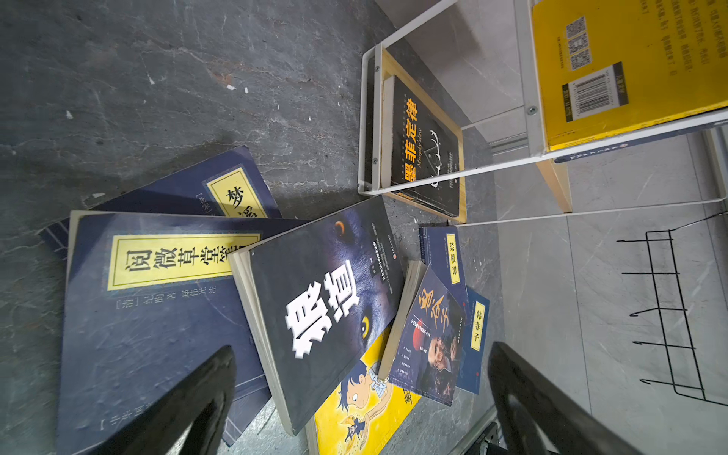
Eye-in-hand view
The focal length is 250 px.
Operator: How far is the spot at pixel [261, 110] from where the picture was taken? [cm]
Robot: 25.2 centimeters.
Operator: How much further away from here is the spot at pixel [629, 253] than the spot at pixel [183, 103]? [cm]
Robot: 46.1 centimeters.
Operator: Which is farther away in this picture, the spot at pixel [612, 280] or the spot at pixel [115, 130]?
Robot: The spot at pixel [612, 280].
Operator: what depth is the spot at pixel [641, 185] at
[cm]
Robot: 67.4 centimeters.
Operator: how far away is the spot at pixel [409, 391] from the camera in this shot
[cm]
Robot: 36.4 centimeters.
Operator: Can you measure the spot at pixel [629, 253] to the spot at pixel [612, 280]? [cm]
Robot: 7.6 centimeters.
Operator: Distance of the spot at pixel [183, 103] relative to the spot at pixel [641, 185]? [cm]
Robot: 99.8 centimeters.
